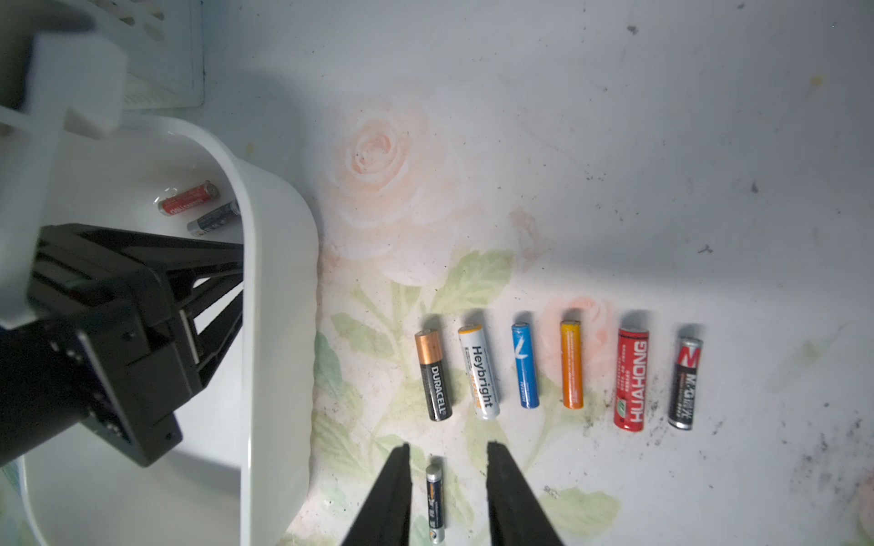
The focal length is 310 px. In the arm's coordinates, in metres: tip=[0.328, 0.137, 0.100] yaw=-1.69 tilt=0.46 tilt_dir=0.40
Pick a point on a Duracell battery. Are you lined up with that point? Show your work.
Duracell battery: at (429, 349)
Going straight down, the gripper lands at: (473, 370)
Gap right in the picture ≈ -0.025 m
Gap up in the picture ≈ 0.008 m
Picture right, in the arm's axes = (cos(yaw), sin(yaw)) = (cos(-1.69), sin(-1.69)) = (-0.119, -0.993)
Picture up, in the arm's axes = (-sin(yaw), cos(yaw)) = (0.993, -0.119)
Move = gap right × picture right + gap up × picture up = -0.025 × (-0.119, -0.993) + 0.008 × (0.993, -0.119) = (0.011, 0.024) m
Target = tip + move = (0.328, 0.137) + (0.011, 0.024) = (0.339, 0.161) m
Distance to move = √(0.011² + 0.024²) = 0.026 m
Lined up (within 0.02 m)? 0.026 ≥ 0.02, so no
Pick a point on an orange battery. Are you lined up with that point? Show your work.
Orange battery: at (571, 344)
Going straight down, the gripper lands at: (473, 370)
Gap right in the picture ≈ 0.051 m
Gap up in the picture ≈ 0.015 m
Picture right, in the arm's axes = (cos(yaw), sin(yaw)) = (cos(-1.69), sin(-1.69)) = (-0.119, -0.993)
Picture up, in the arm's axes = (-sin(yaw), cos(yaw)) = (0.993, -0.119)
Move = gap right × picture right + gap up × picture up = 0.051 × (-0.119, -0.993) + 0.015 × (0.993, -0.119) = (0.009, -0.052) m
Target = tip + move = (0.328, 0.137) + (0.009, -0.052) = (0.337, 0.085) m
Distance to move = √(0.009² + (-0.052)²) = 0.053 m
Lined up (within 0.02 m)? 0.053 ≥ 0.02, so no
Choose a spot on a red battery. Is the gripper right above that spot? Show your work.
Red battery: at (201, 194)
Going straight down, the gripper lands at: (473, 370)
Gap right in the picture ≈ -0.179 m
Gap up in the picture ≈ 0.093 m
Picture right, in the arm's axes = (cos(yaw), sin(yaw)) = (cos(-1.69), sin(-1.69)) = (-0.119, -0.993)
Picture up, in the arm's axes = (-sin(yaw), cos(yaw)) = (0.993, -0.119)
Move = gap right × picture right + gap up × picture up = -0.179 × (-0.119, -0.993) + 0.093 × (0.993, -0.119) = (0.114, 0.167) m
Target = tip + move = (0.328, 0.137) + (0.114, 0.167) = (0.442, 0.304) m
Distance to move = √(0.114² + 0.167²) = 0.202 m
Lined up (within 0.02 m)? 0.202 ≥ 0.02, so no
